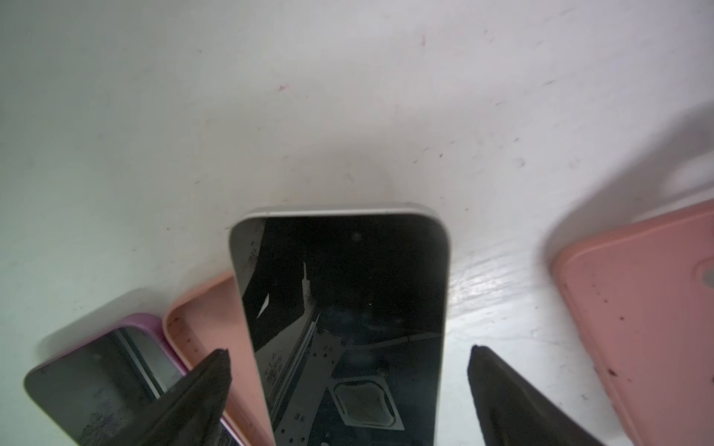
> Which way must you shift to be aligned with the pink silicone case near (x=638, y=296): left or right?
Right
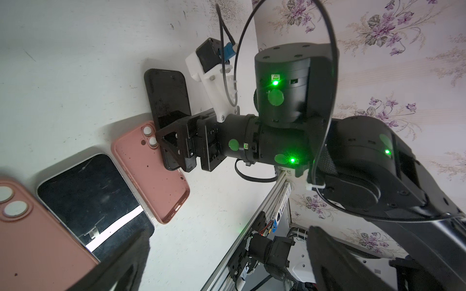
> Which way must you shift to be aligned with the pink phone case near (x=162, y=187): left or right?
Left
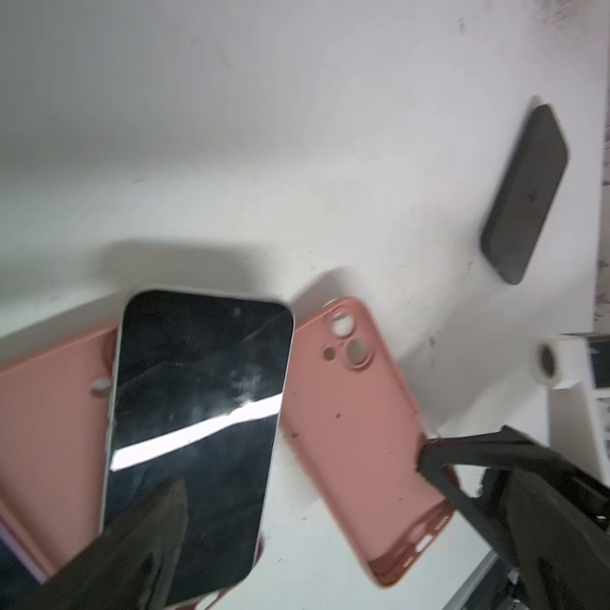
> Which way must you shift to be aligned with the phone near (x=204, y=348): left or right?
Left
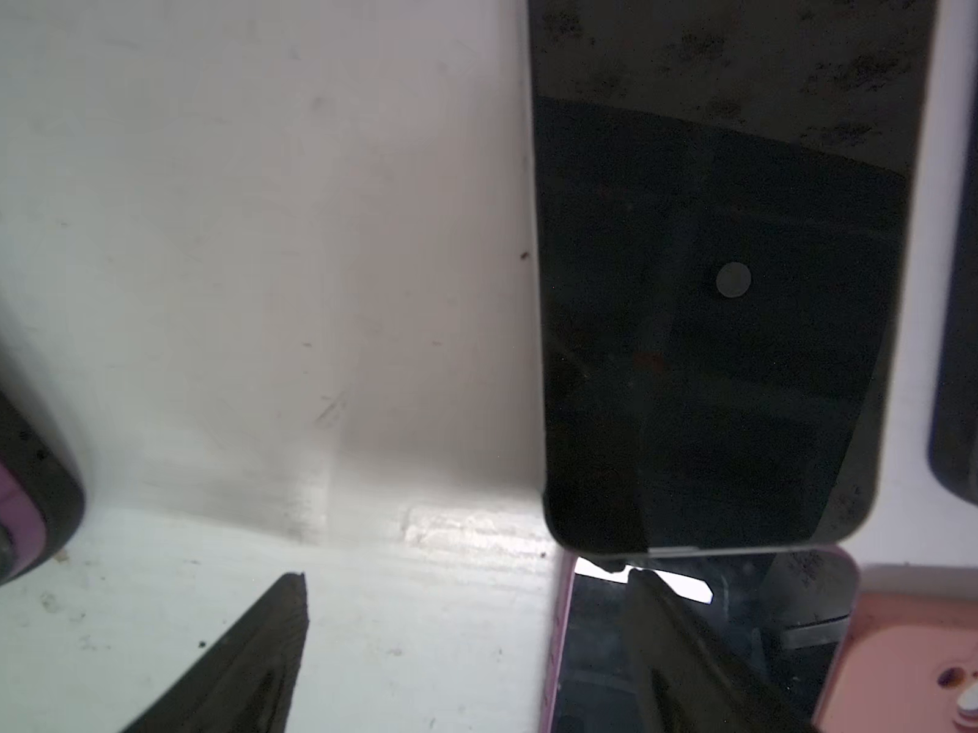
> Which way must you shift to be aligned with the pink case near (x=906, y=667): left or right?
Right
